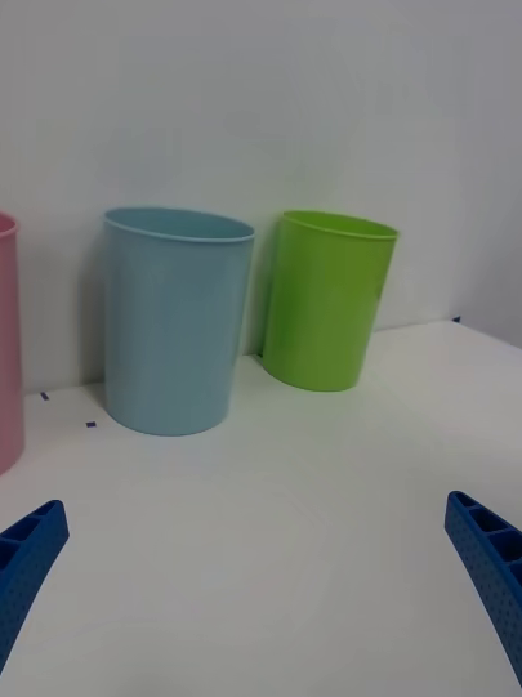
The direct distance between the surface at column 425, row 304 and the surface at column 43, row 365 works out to 0.734 meters.
The 3D distance between the surface at column 26, row 302 and the surface at column 80, row 352 comes to 0.092 meters.
Looking at the surface at column 50, row 103 and the surface at column 43, row 365, what sits nearer the lens is the surface at column 50, row 103.
The surface at column 80, row 352 appears at a camera distance of 0.628 meters.
The surface at column 26, row 302 has a depth from the camera of 0.566 meters.
